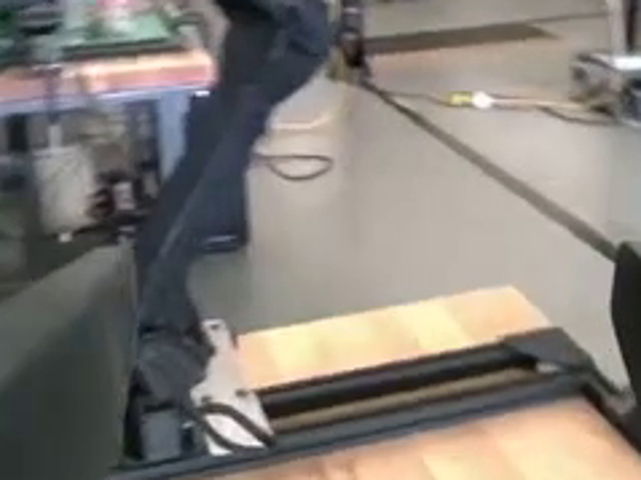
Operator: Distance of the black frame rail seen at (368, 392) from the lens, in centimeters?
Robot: Depth: 77.7cm.
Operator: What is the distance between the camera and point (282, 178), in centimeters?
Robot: Estimated at 342.6cm.
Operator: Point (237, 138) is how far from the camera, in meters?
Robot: 0.649m or so.
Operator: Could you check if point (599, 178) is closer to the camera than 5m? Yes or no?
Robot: Yes.
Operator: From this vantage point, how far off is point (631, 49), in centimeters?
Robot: The camera is 426.2cm from point (631, 49).
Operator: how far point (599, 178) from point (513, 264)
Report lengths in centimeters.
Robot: Around 80.4cm, point to point.
